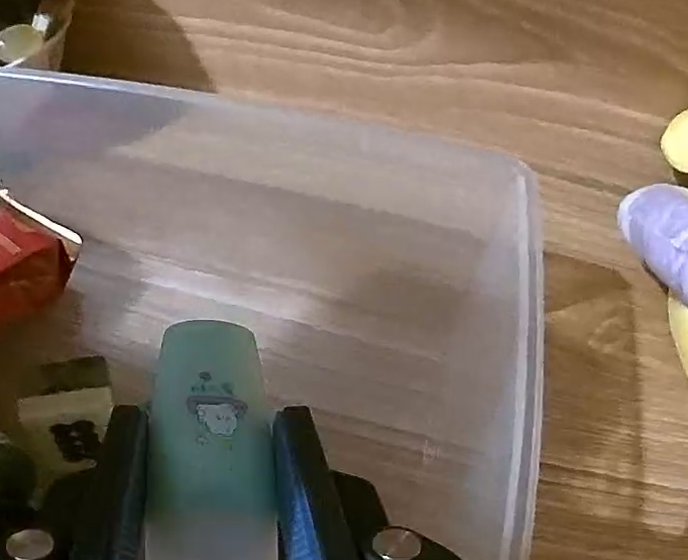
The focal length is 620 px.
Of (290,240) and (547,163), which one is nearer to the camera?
(290,240)

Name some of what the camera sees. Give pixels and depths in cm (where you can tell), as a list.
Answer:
- clear plastic bin [519,312]
- pale teal tube [210,402]: 11.8 cm

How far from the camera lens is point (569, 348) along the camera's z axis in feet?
0.75

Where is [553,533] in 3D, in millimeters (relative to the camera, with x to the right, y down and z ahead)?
(69, 78, 178)

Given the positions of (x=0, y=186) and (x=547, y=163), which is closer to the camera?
(x=0, y=186)

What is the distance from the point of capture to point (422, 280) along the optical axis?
8.19 inches

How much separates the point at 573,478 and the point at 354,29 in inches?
8.15

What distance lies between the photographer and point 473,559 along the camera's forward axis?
10.9 centimetres

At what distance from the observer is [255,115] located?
0.17 meters

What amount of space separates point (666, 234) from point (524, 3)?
12.4 centimetres

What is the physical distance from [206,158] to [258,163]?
0.68 inches

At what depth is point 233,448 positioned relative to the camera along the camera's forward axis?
11.1cm

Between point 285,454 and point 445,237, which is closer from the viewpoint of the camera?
point 285,454

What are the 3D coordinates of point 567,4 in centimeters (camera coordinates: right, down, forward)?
(10.2, -11.6, 24.1)

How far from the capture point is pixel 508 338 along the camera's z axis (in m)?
0.14

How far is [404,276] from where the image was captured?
0.21 metres

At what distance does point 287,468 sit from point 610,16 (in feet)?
0.78

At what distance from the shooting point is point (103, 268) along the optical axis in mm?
223
